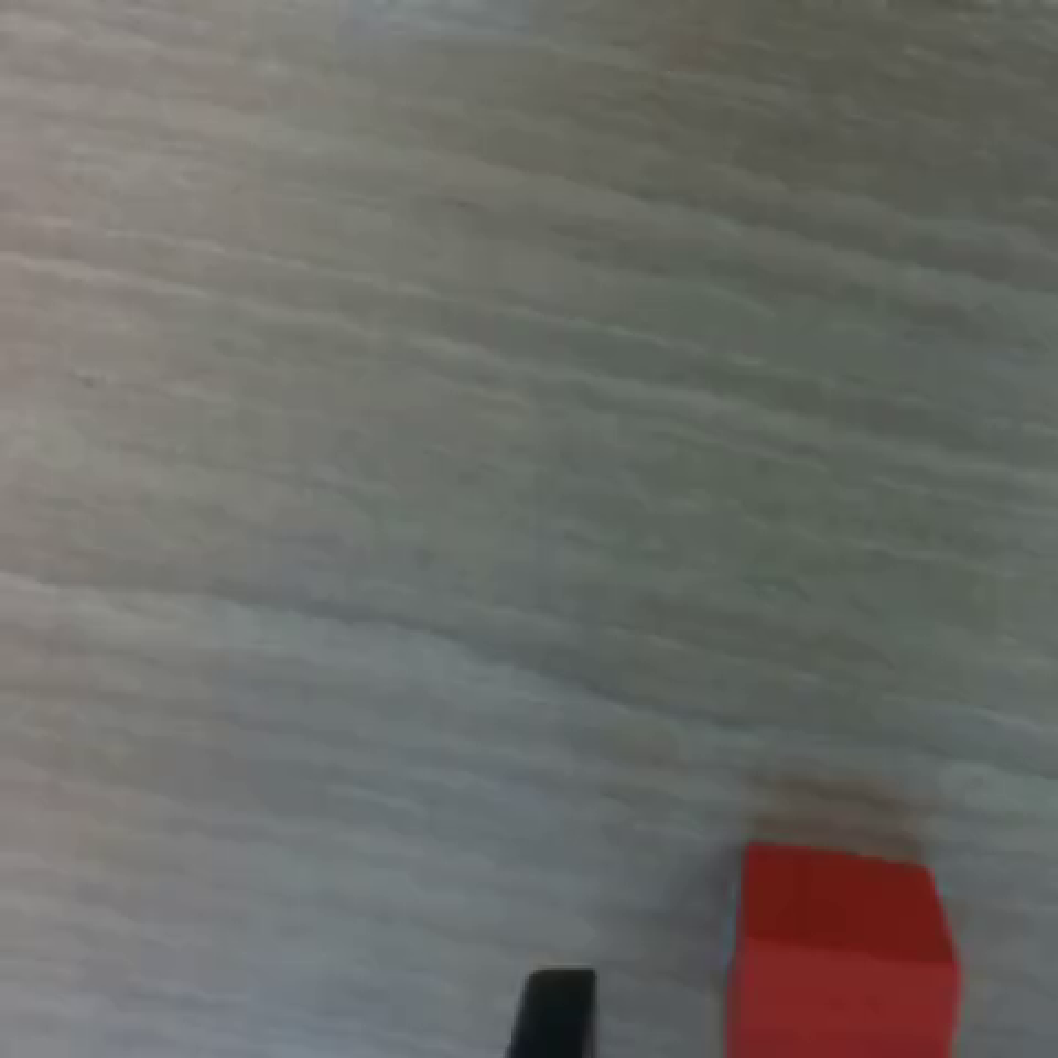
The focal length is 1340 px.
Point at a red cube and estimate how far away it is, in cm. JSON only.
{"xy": [845, 970], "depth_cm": 15.2}
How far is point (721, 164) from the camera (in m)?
0.159
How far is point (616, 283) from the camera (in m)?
0.162
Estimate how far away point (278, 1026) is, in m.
0.187
